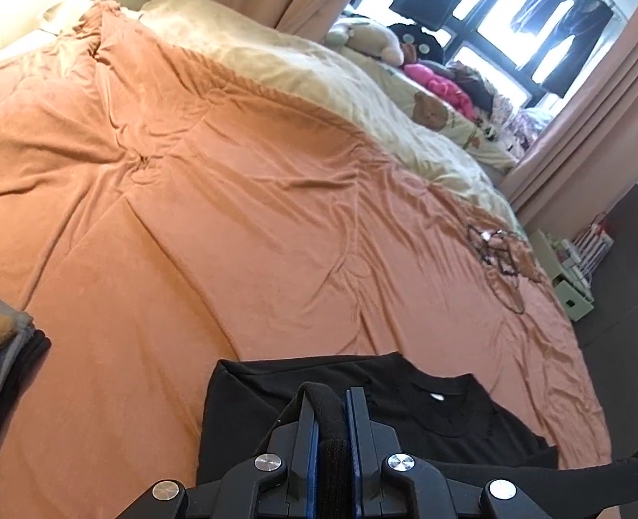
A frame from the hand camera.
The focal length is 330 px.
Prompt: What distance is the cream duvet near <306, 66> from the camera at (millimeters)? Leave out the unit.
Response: 830

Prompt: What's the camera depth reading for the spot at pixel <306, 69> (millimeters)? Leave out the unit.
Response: 815

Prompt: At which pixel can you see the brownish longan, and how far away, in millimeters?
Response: not in this picture

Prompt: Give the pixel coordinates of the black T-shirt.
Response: <441, 416>

